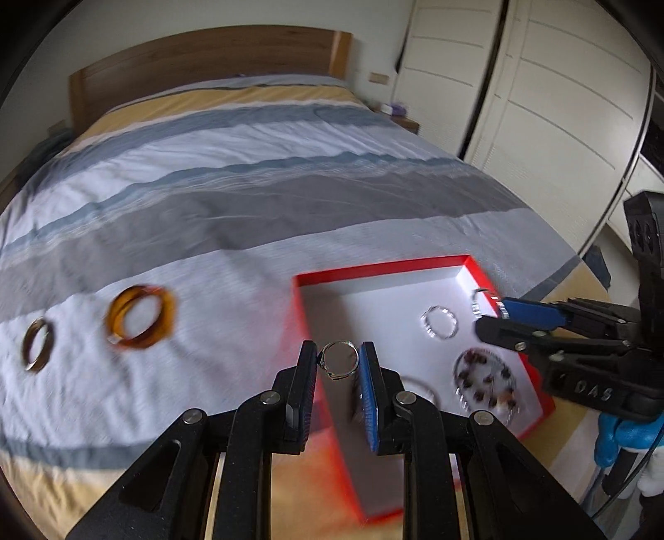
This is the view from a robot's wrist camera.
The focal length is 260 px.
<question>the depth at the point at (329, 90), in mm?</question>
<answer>1067 mm.</answer>
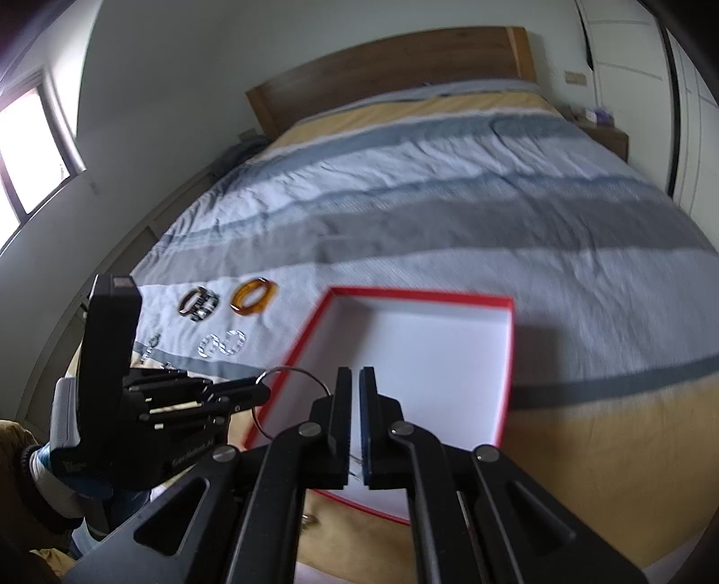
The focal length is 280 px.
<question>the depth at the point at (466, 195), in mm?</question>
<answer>433 mm.</answer>
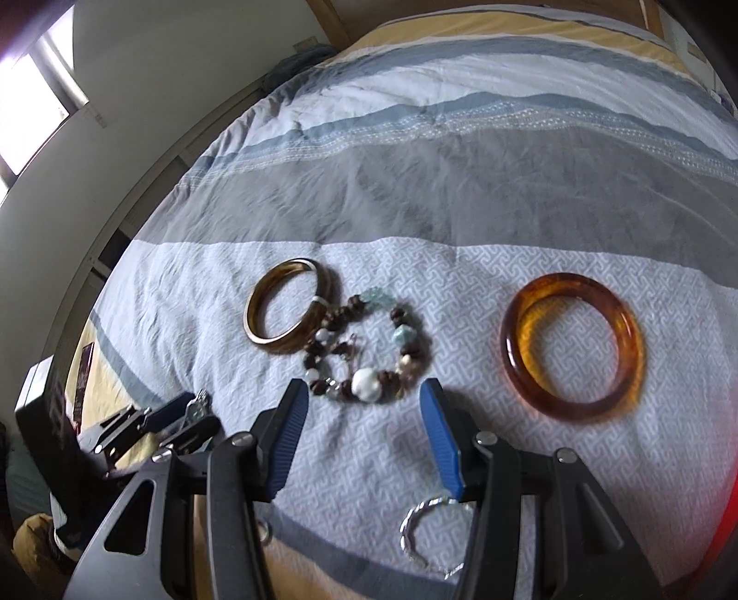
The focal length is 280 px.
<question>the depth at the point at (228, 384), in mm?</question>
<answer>180 mm.</answer>
